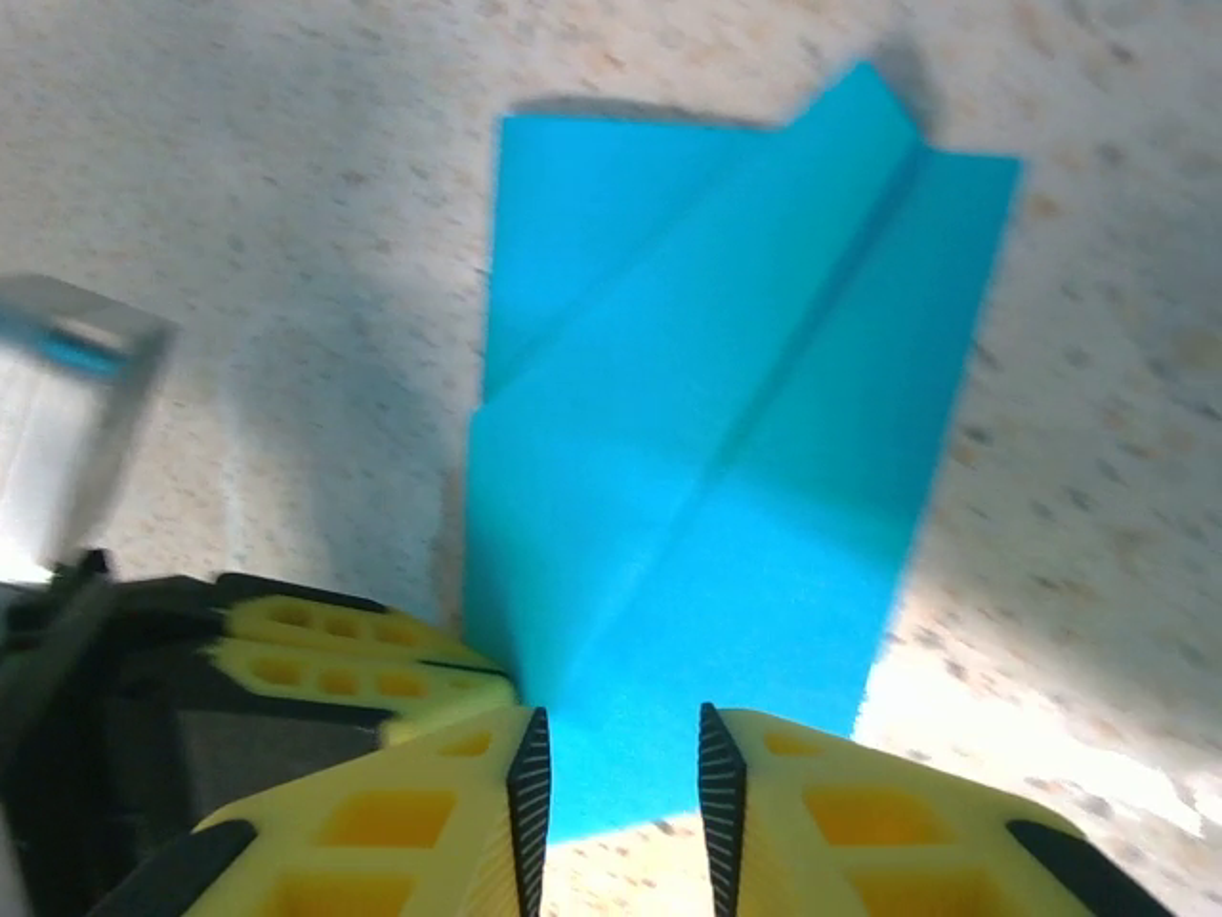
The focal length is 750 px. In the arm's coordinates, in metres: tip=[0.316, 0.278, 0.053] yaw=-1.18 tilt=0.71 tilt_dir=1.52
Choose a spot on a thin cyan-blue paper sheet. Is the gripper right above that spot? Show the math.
Thin cyan-blue paper sheet: pixel (732, 314)
Where the gripper would land: (783, 632)
Gap right in the image: about -0.010 m
Gap up in the image: about 0.053 m
Image right, in the arm's axes = (cos(yaw), sin(yaw)) = (cos(-1.18), sin(-1.18)) = (0.381, -0.925)
Image up, in the arm's axes = (-sin(yaw), cos(yaw)) = (0.925, 0.381)
Move = gap right * image right + gap up * image up = -0.010 * (0.381, -0.925) + 0.053 * (0.925, 0.381) = (0.045, 0.029) m
Goal = tip + move = (0.316, 0.278) + (0.045, 0.029) = (0.361, 0.307) m
Distance to move = sqrt(0.045^2 + 0.029^2) = 0.054 m
Lined up (within 0.02 m)? 0.054 >= 0.02, so no
